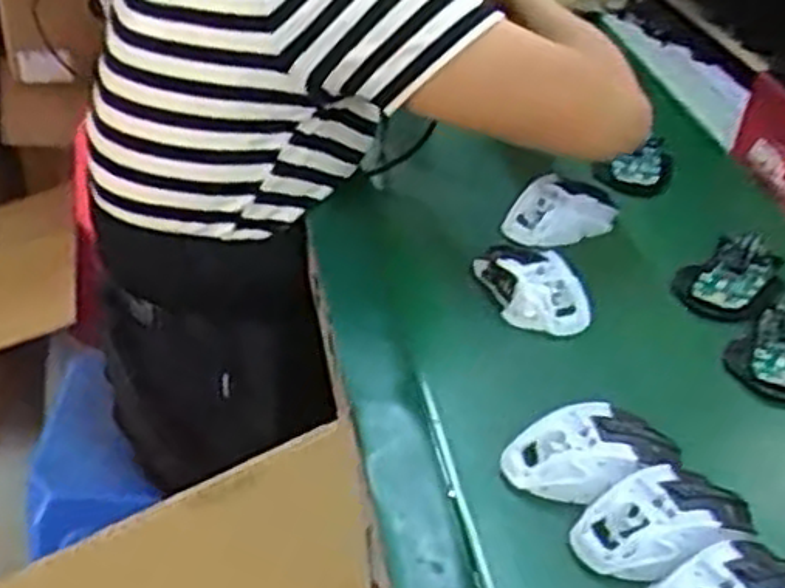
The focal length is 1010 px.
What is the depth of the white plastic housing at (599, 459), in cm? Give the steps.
Edge pixels: (511, 487), (647, 423)
True size: about 9.9 cm
Size in pixels = sqrt((647 - 511)^2 + (487 - 423)^2) = 150 px
Depth = focal length * true size / size in pixels = 1010 * 9.9 / 150 = 66.7 cm
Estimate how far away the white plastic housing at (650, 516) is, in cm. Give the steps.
Edge pixels: (581, 565), (733, 492)
True size: about 10.2 cm
Size in pixels = sqrt((733 - 581)^2 + (565 - 492)^2) = 169 px
Depth = focal length * true size / size in pixels = 1010 * 10.2 / 169 = 61.0 cm
